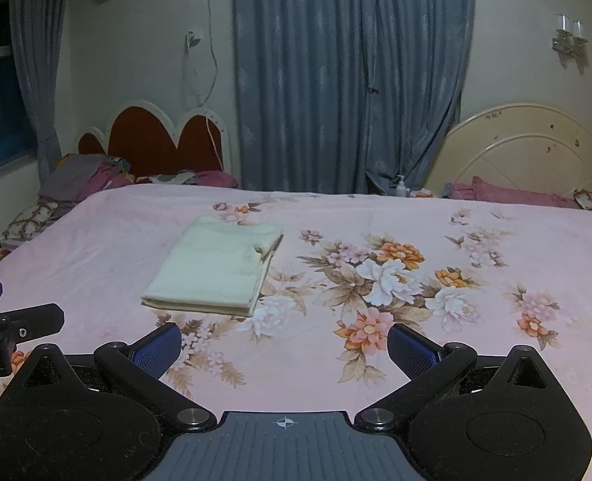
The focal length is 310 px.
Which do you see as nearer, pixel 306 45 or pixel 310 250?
pixel 310 250

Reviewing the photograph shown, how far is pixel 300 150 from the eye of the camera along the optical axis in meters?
1.850

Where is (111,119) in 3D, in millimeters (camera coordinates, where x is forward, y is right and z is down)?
(1947, -1386, -928)

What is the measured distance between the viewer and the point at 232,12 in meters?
1.556

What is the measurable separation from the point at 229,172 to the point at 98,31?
5.411 feet

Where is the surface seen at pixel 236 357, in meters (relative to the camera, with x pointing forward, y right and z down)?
(0.363, -0.073, 0.144)

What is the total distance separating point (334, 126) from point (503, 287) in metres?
1.491

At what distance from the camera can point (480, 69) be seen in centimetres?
143.7

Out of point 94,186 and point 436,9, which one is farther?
point 94,186

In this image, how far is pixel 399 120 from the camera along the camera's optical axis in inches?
65.90

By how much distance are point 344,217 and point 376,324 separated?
0.362 m

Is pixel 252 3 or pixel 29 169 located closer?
pixel 252 3

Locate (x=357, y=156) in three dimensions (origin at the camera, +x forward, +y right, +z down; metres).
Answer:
(1.797, 0.365, -0.503)

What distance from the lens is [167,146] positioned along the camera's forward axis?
1.968m

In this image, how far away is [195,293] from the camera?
1.480 feet

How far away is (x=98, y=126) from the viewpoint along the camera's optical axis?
1.996 m

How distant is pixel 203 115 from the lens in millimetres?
1860

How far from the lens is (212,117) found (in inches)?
73.51

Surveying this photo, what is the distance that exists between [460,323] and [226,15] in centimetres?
205.1

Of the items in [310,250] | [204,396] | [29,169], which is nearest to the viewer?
[204,396]

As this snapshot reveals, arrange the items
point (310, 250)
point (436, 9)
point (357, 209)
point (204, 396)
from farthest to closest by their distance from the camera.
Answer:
point (436, 9) → point (357, 209) → point (310, 250) → point (204, 396)

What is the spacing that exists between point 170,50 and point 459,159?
6.592ft

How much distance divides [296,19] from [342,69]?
0.405 m
